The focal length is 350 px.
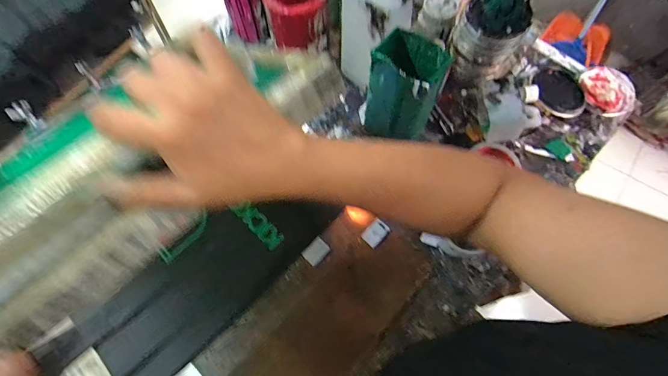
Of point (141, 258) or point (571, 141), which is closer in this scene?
point (141, 258)

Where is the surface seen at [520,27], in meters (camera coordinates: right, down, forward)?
(0.285, -0.246, 0.539)

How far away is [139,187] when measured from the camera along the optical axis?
0.802 ft

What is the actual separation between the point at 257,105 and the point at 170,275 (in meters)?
0.415

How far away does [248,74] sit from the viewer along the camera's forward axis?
281 mm

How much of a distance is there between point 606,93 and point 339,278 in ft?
2.010

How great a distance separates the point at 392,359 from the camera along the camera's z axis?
0.511m

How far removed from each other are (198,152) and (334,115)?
0.447 m

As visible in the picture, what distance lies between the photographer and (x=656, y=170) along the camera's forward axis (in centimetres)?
152.7

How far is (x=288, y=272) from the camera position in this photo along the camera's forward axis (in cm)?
55.7

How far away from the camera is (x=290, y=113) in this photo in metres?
0.315

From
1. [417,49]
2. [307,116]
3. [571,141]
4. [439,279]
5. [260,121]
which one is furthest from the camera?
[571,141]

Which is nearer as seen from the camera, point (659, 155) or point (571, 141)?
point (571, 141)

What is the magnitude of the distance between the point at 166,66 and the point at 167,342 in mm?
446

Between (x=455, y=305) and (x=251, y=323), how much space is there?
1.013 ft

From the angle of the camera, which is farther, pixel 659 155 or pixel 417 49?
pixel 659 155

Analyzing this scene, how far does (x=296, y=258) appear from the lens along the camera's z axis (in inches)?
22.16

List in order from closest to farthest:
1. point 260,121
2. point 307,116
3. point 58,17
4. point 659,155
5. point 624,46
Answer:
point 260,121
point 307,116
point 58,17
point 659,155
point 624,46

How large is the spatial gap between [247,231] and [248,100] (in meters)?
0.351

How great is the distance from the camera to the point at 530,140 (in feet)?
2.070

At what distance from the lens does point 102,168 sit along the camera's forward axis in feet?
0.783

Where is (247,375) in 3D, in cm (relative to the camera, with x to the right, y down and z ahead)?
(-12.4, 26.9, 50.5)

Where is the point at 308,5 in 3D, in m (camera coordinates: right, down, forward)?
(-0.041, -0.293, 0.567)
